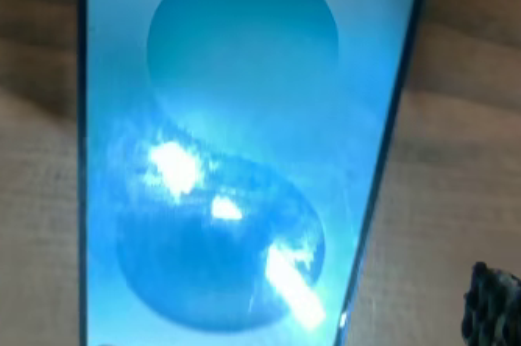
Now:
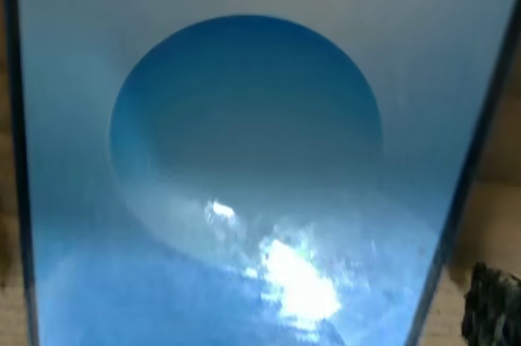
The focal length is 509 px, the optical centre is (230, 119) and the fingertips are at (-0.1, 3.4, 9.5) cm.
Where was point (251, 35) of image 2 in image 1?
out of view
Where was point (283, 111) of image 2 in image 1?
[268, 28]
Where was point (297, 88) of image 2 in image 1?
[278, 11]
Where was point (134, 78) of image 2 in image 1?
[165, 4]
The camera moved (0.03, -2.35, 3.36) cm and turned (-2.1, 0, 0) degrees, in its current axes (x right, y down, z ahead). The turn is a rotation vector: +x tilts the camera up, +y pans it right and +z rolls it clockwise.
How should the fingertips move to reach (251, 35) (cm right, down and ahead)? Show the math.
Same point in image 1: out of view, so can't triangulate
Depth by eye ≈ 7.6 cm
Right of the camera = (x - centre x) · depth / focal length = (251 - 230) · 7.6 / 509 = 0.3 cm
Down from the camera = (y - centre y) · depth / focal length = (35 - 119) · 7.6 / 509 = -1.3 cm
From the fingertips = (right, down, depth) - fingertips = (0.3, -1.3, 7.6) - (-0.1, 3.4, 9.5) = (0.4, -4.7, -1.9) cm
Between the fingers? no
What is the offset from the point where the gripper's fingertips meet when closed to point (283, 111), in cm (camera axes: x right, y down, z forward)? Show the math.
Same point in image 1: (268, 28)
Lens distortion: small
Without the rotation = (268, 28) rotated by (2.1, 0, 0) degrees = (268, 9)
Shift in y = 9 - 111 = -102 px
Pixels from centre = 9 - 119 = -110 px
Depth = (focal length · move down - pixels from centre · move ahead) / shift = (509 · (-2.35) - (-110) · 3.36) / (-102) = (-1196.15 - (-369.6)) / (-102) = -826.55 / (-102) = 8.1 cm
Right of the camera = (x - centre x) · depth / focal length = (283 - 230) · 8.1 / 509 = 0.8 cm
Down from the camera = (y - centre y) · depth / focal length = (111 - 119) · 8.1 / 509 = -0.1 cm
From the fingertips = (right, down, depth) - fingertips = (0.8, -0.1, 8.1) - (-0.1, 3.4, 9.5) = (0.9, -3.5, -1.4) cm
Between the fingers? no
